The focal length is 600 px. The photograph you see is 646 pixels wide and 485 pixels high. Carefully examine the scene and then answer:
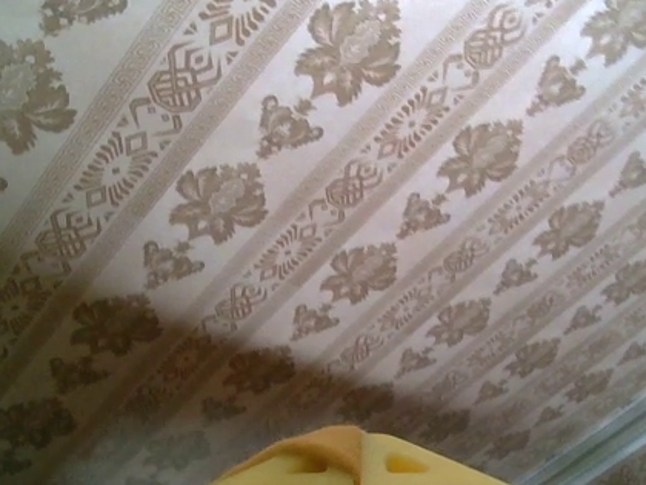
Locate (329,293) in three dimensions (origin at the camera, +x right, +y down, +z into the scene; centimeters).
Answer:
(0.6, 4.2, 50.1)

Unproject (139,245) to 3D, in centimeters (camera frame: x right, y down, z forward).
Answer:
(-12.6, 0.2, 41.7)

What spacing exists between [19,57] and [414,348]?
41.7 centimetres

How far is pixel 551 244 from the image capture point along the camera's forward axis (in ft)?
1.750

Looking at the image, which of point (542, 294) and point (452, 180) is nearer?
point (452, 180)

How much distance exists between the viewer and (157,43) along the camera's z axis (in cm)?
32.9

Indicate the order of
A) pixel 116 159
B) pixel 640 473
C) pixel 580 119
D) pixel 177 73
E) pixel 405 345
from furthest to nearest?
pixel 640 473 > pixel 405 345 > pixel 580 119 > pixel 116 159 > pixel 177 73

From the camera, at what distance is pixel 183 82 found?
1.140 feet

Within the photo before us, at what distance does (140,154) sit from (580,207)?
36.4cm

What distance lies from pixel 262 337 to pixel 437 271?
0.530ft

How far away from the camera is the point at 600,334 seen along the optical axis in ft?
2.182

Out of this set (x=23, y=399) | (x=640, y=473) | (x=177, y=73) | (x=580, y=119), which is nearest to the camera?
(x=177, y=73)

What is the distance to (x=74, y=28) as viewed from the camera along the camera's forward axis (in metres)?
0.313

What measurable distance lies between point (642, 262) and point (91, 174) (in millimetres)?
519

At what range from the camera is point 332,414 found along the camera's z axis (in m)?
0.625

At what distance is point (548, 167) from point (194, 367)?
1.104ft

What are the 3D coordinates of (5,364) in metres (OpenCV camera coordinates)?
(-0.239, 0.092, 0.458)

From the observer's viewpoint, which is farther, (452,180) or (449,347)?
(449,347)

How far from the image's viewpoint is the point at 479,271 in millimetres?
533

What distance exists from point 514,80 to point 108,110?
26.3 cm

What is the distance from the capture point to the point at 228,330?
1.631ft

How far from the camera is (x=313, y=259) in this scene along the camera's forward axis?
47.0 centimetres
